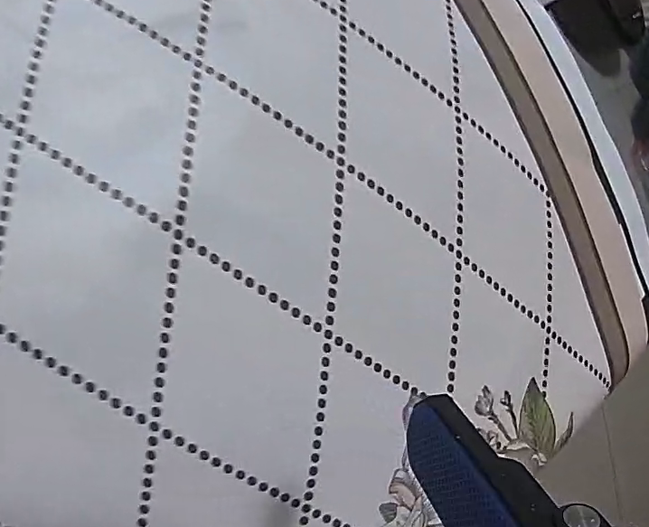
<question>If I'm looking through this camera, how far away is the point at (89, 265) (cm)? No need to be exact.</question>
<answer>16 centimetres</answer>
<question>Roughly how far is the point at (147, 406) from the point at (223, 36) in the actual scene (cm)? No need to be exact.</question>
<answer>13 centimetres</answer>
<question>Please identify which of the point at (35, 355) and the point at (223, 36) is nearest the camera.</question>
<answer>the point at (35, 355)</answer>
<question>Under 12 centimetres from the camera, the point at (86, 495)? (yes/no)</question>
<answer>no</answer>
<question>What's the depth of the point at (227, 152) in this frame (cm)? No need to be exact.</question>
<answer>19 centimetres</answer>
